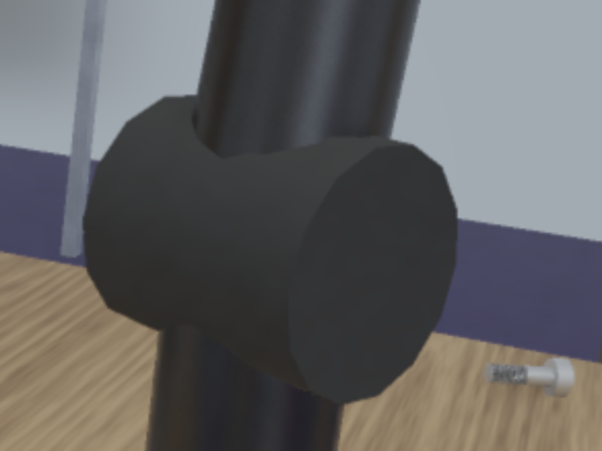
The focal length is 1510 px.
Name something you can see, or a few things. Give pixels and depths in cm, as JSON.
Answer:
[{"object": "bolt", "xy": [541, 377], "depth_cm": 77.9}]

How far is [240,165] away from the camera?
1.037ft

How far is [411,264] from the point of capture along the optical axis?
329 millimetres

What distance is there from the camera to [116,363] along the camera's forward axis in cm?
73.6

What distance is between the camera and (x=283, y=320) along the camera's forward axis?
0.993 ft

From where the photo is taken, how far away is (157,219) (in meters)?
0.323

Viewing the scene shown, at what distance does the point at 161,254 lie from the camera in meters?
0.321
